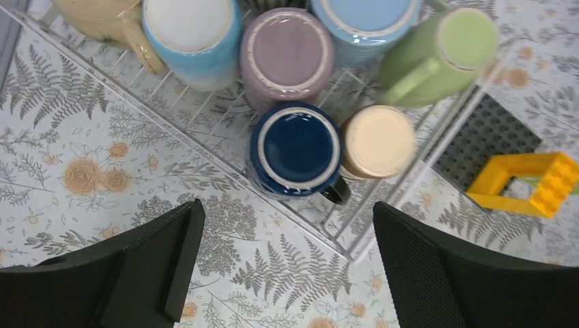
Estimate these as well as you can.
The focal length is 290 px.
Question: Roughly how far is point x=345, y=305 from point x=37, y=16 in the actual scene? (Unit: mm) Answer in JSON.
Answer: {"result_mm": 537}

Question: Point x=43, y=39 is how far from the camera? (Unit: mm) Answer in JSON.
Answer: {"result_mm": 360}

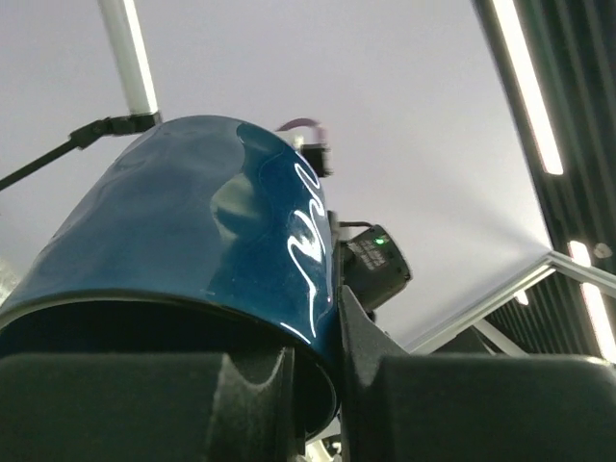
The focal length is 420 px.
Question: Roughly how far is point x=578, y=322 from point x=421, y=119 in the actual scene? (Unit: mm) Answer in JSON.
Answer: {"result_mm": 3296}

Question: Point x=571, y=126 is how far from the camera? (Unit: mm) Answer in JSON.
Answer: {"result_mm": 2379}

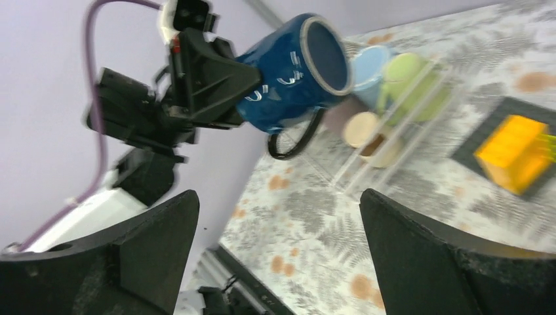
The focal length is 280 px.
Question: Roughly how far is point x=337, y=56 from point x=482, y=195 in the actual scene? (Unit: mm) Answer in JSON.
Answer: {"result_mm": 340}

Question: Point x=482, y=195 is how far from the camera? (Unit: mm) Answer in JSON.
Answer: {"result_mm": 420}

